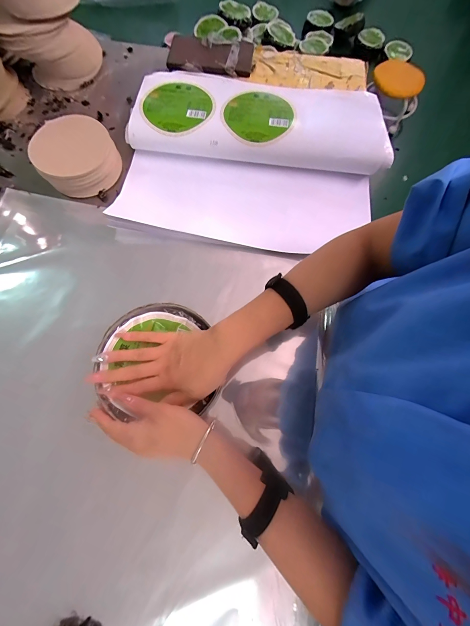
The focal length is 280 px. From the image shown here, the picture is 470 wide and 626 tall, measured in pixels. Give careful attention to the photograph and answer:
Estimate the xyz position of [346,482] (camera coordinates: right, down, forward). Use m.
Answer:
(0.106, 0.161, 0.264)

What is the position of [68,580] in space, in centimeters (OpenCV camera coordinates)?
(-21.0, 33.6, 34.9)

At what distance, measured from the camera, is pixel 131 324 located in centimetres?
38.8

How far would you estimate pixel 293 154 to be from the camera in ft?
1.758

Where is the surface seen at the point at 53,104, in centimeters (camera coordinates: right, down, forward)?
(-39.1, -44.9, 59.8)

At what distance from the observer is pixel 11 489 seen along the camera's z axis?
0.391 m

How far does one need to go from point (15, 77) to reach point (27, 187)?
262mm

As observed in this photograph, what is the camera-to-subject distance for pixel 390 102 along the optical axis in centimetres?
126.3

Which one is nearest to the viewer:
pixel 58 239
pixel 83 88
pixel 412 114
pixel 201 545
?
pixel 201 545

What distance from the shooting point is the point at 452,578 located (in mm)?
175

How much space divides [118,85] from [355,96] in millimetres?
518

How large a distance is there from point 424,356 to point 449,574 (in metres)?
0.138

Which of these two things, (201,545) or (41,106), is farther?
(41,106)

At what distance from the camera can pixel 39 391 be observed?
449 mm

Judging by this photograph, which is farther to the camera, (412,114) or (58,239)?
(412,114)

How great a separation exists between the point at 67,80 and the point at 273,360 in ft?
2.805

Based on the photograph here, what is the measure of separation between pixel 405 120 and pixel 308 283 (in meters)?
1.526

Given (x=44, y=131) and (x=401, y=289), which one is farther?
(x=44, y=131)

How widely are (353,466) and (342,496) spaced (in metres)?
0.040

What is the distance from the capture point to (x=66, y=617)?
33.6 cm

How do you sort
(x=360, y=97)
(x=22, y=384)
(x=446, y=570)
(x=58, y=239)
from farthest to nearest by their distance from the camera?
(x=360, y=97)
(x=58, y=239)
(x=22, y=384)
(x=446, y=570)

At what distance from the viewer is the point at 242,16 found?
1.274 m

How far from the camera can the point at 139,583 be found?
0.354m
